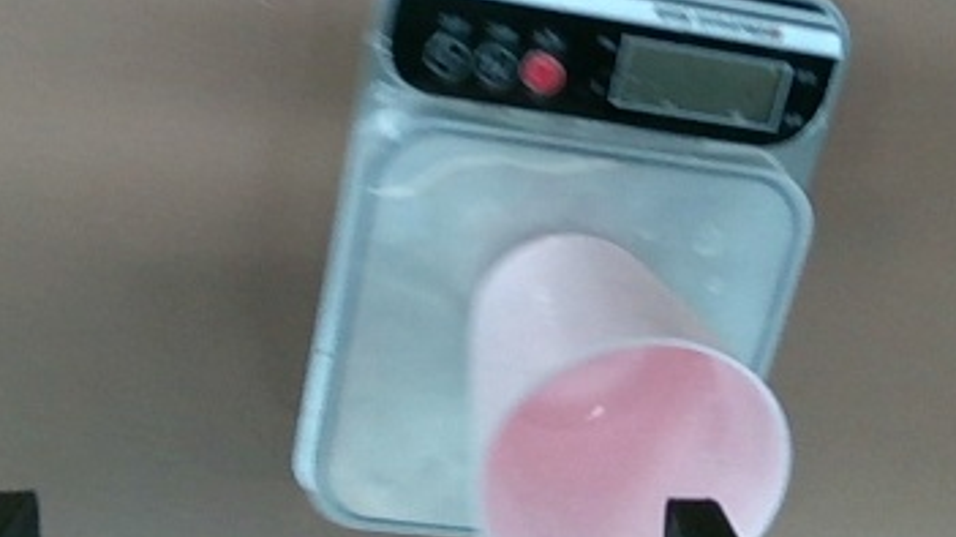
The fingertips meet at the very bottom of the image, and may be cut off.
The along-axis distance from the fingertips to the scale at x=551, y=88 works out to 6.4 in.
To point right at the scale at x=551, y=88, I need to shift 1.9 in to the right and 2.3 in up.
